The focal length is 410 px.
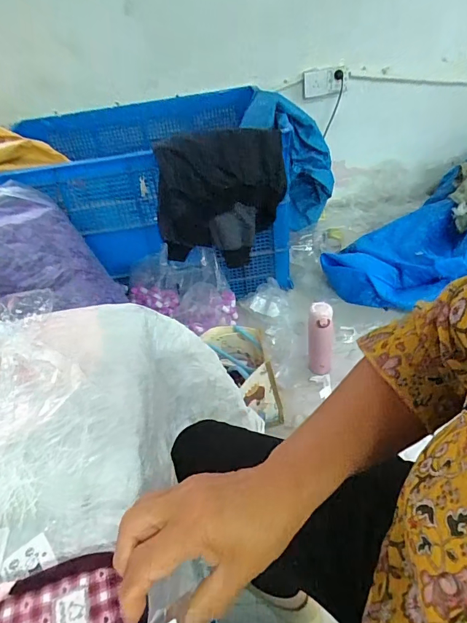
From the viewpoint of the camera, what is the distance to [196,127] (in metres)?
1.575

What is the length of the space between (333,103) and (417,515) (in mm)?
1691

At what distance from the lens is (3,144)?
1.044 meters

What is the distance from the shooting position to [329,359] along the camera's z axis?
3.718ft

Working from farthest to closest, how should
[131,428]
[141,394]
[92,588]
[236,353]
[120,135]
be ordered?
1. [120,135]
2. [236,353]
3. [141,394]
4. [131,428]
5. [92,588]

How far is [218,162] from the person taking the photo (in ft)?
3.412

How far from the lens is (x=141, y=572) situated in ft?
0.863

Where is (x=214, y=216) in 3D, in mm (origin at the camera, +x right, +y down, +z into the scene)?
(-52, -261, 1127)

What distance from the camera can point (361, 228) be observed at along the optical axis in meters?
1.682

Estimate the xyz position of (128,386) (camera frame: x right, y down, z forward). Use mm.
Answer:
(-123, 88, 480)

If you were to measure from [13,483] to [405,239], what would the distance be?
1385 millimetres

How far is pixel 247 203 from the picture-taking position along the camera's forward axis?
1.134 m

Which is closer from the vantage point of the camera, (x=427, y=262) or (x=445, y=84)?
(x=427, y=262)

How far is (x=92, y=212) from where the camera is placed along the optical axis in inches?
44.52

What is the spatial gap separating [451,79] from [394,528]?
1812 millimetres

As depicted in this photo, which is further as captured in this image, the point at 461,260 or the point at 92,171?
the point at 461,260

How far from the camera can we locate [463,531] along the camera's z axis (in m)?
0.216

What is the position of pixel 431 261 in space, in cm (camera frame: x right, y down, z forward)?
(59.6, -15.1, 123.3)

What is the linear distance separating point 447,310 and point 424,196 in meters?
1.765

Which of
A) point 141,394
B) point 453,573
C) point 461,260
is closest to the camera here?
point 453,573

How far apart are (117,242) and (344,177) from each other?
1048 mm

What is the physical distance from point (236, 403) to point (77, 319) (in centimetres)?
33.4

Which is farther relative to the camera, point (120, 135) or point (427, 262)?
point (120, 135)
